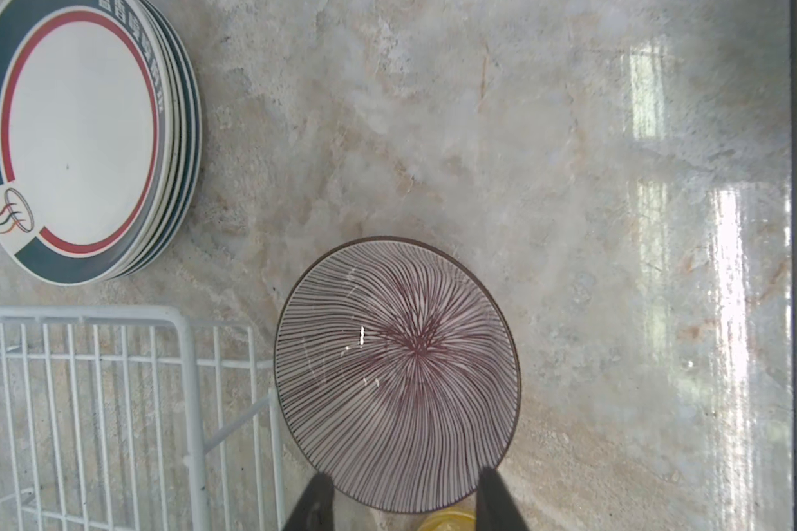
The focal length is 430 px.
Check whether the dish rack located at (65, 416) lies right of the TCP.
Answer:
No
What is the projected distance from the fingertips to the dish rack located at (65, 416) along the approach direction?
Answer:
19.4 cm
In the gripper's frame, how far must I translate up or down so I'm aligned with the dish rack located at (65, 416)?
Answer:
Down: 17.9 cm
